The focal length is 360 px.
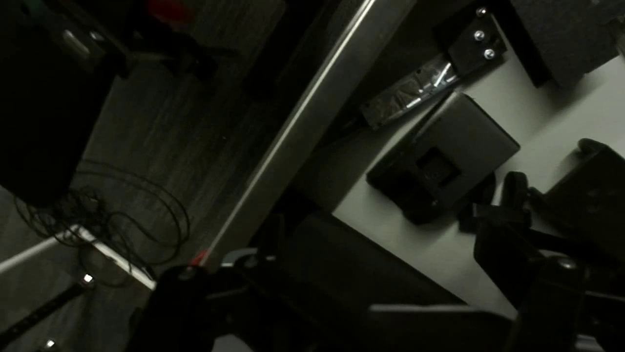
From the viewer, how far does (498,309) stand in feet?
0.930

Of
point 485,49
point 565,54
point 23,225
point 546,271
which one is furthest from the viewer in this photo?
point 23,225

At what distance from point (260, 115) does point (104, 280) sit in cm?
95.2

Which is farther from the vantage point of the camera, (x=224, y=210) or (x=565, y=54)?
(x=224, y=210)

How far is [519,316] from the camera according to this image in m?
0.085

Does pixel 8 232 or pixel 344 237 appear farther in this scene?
pixel 8 232

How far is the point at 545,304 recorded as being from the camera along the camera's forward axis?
0.089 meters

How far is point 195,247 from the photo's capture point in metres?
1.311

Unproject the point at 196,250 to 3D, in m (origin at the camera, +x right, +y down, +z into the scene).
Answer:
(-0.432, 0.265, 1.315)

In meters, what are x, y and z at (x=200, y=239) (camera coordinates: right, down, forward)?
(-0.412, 0.222, 1.299)

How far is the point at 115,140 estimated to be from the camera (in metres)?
1.227

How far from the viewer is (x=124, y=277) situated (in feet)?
4.575

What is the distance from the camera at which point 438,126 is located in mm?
206

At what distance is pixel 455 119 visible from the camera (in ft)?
0.665

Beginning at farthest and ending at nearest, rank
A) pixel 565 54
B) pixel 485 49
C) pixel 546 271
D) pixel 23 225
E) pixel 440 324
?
1. pixel 23 225
2. pixel 485 49
3. pixel 565 54
4. pixel 546 271
5. pixel 440 324

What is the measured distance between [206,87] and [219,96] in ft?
0.157

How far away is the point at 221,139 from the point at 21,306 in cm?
126.5

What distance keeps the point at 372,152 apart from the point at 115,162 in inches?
48.77

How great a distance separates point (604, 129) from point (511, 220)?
8.2 centimetres

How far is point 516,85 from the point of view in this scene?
0.758 feet

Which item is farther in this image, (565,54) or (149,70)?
(149,70)

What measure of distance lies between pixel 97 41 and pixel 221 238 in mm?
144

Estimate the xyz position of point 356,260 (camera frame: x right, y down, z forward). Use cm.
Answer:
(3.1, 6.1, 26.3)
